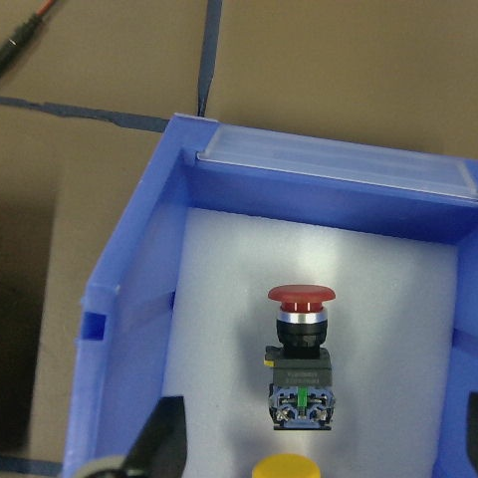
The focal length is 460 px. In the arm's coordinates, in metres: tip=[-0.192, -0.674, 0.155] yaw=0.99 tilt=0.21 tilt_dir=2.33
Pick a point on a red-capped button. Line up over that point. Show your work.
Red-capped button: at (300, 349)
Where the gripper would land: (305, 362)
Error right in the picture: about -0.002 m
Error up in the picture: about 0.007 m
Picture right, in the arm's axes = (cos(yaw), sin(yaw)) = (cos(0.99), sin(0.99)) = (0.549, 0.836)
Picture up, in the arm's axes = (-sin(yaw), cos(yaw)) = (-0.836, 0.549)
Move = error right * picture right + error up * picture up = -0.002 * (0.549, 0.836) + 0.007 * (-0.836, 0.549) = (-0.007, 0.002) m
New position = tip + move = (-0.192, -0.674) + (-0.007, 0.002) = (-0.199, -0.672) m
Distance to move = sqrt((-0.007)^2 + 0.002^2) = 0.007 m
Lined up before the move (within 0.02 m)? 0.007 < 0.02, so yes
